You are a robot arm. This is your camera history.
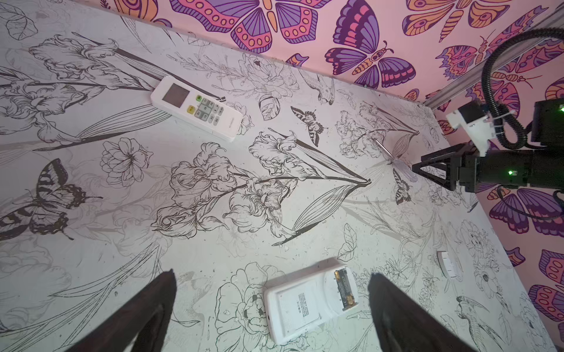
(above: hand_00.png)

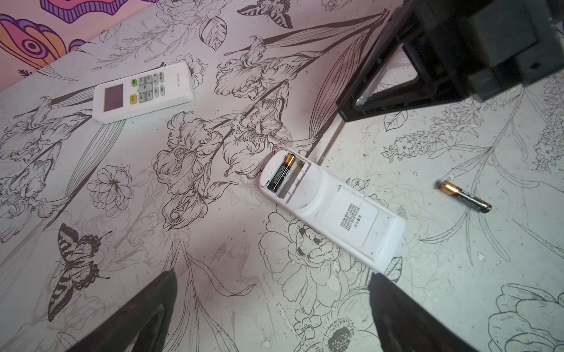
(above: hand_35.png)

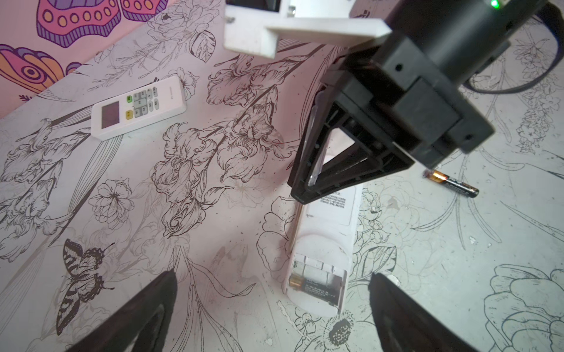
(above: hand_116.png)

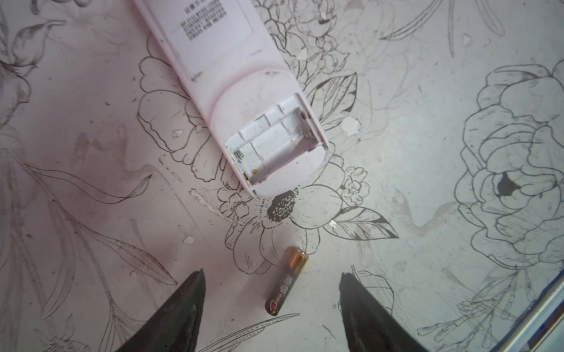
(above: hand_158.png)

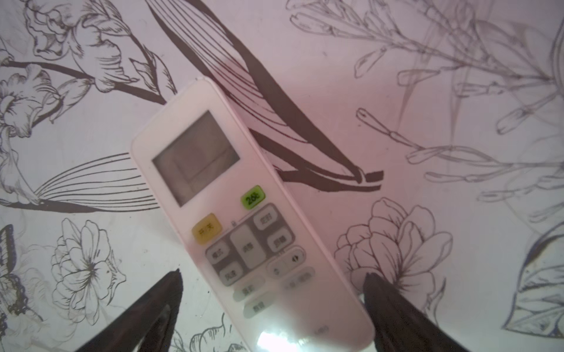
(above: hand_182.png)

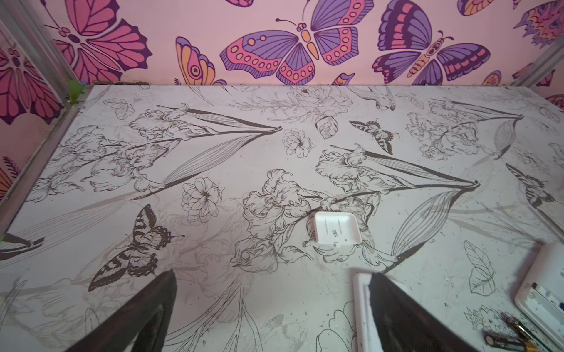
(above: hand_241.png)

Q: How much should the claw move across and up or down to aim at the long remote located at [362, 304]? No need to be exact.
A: 9 cm to the right, 11 cm down
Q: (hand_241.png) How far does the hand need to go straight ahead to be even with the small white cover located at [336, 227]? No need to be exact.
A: 13 cm
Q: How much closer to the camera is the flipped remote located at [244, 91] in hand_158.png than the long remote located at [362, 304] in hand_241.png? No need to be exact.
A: 9 cm
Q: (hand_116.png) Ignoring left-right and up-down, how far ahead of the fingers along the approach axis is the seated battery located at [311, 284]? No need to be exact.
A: 6 cm
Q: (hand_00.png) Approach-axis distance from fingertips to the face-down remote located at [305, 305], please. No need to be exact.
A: 10 cm
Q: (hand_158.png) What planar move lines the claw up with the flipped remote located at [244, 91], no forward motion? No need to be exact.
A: 1 cm to the left, 8 cm up
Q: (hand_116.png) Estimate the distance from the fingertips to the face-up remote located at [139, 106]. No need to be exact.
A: 29 cm
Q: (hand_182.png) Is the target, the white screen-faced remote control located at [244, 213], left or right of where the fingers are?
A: Left
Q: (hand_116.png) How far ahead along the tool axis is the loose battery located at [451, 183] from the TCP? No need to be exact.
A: 11 cm
